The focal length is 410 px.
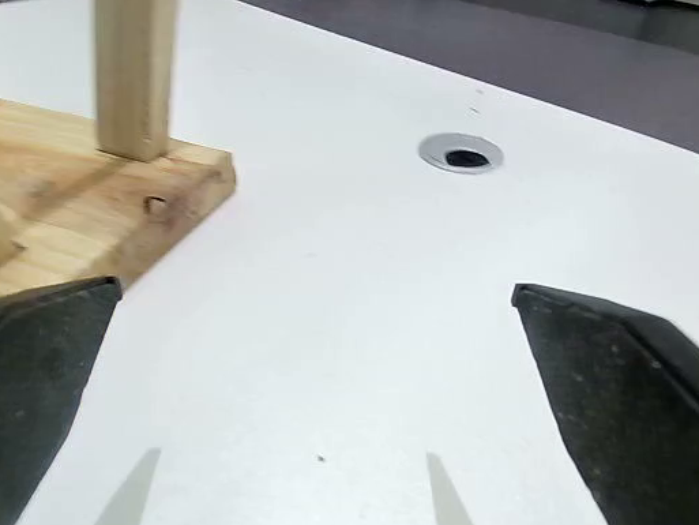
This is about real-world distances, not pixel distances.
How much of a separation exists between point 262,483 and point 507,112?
316 mm

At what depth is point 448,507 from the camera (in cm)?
12.6

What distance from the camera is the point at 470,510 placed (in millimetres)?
126

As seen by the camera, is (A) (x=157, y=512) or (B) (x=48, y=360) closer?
(B) (x=48, y=360)

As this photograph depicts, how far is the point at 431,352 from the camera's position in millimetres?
165

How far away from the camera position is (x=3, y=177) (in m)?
0.206

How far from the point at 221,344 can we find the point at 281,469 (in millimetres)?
53

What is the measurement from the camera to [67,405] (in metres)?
0.078

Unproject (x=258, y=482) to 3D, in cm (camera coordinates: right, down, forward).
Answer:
(-2.9, 6.8, 12.7)

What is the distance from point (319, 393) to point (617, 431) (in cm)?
9.8

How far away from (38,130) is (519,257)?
290 mm

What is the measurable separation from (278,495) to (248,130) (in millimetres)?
239

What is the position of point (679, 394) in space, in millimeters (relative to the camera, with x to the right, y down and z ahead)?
(45, 18, 60)

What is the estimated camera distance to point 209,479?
0.126 meters

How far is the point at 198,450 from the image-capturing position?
0.132m

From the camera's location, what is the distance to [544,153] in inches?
11.42

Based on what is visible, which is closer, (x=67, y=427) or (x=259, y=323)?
(x=67, y=427)

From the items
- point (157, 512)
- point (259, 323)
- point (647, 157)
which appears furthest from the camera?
point (647, 157)

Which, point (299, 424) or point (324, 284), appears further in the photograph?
point (324, 284)

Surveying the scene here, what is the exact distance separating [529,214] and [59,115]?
302mm

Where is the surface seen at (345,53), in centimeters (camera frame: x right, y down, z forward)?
(-0.5, -20.9, 41.7)

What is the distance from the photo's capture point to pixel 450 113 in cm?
32.9

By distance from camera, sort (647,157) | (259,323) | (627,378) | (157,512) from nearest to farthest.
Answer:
(627,378) → (157,512) → (259,323) → (647,157)
